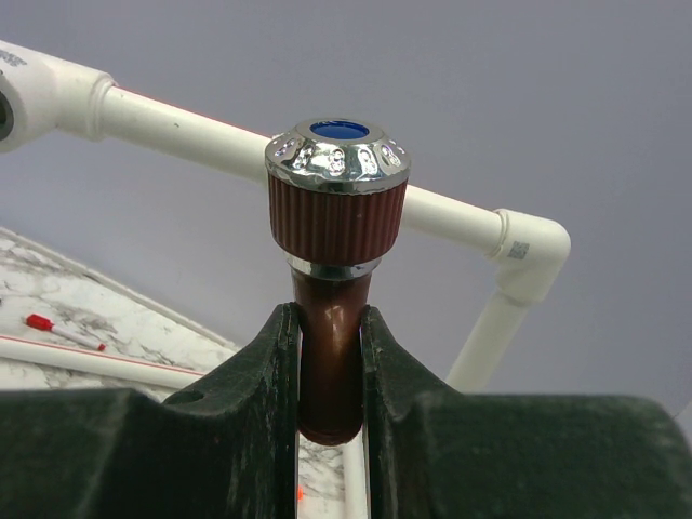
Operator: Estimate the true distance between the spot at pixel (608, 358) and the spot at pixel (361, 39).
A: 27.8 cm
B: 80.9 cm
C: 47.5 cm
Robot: C
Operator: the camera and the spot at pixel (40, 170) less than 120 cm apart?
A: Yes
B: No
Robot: A
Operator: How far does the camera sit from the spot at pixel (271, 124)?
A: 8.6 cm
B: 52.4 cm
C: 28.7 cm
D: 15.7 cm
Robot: B
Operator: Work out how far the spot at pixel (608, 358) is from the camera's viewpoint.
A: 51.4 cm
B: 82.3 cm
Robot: A
